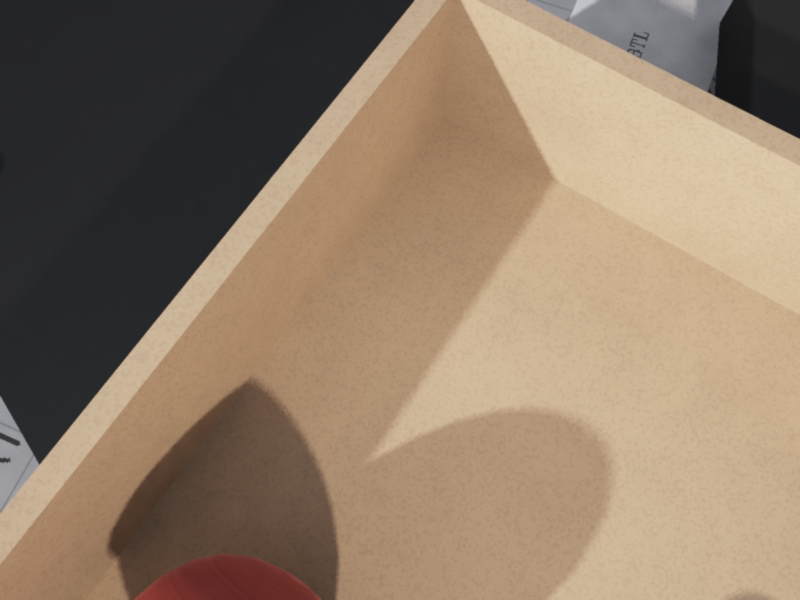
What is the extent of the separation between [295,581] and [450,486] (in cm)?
6.8

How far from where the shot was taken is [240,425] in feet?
0.842

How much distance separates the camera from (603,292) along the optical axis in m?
0.272

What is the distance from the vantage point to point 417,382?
0.261 m

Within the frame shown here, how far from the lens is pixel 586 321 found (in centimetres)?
26.8

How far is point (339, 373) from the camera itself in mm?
263

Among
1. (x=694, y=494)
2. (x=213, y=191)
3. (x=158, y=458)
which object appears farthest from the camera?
(x=213, y=191)

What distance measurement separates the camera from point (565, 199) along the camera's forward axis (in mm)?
285

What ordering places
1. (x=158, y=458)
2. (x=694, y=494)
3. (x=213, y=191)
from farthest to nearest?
(x=213, y=191), (x=694, y=494), (x=158, y=458)

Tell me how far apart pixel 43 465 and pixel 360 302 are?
0.124m

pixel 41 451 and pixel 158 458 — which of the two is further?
pixel 41 451

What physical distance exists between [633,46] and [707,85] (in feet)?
0.117

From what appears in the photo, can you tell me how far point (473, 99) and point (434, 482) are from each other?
143 mm

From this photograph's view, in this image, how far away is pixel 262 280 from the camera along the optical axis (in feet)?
0.727

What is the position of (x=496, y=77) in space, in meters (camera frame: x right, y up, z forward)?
(0.034, 0.079, 0.256)

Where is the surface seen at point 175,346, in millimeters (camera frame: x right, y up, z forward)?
(-60, -12, 193)

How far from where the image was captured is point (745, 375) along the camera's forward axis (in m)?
0.261

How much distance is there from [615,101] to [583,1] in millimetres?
116

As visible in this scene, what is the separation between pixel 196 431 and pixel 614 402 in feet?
0.480

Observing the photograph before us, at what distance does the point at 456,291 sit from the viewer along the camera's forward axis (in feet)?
0.895

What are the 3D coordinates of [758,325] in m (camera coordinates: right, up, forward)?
(0.133, -0.009, 0.267)

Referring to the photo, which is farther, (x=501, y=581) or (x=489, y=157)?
(x=489, y=157)
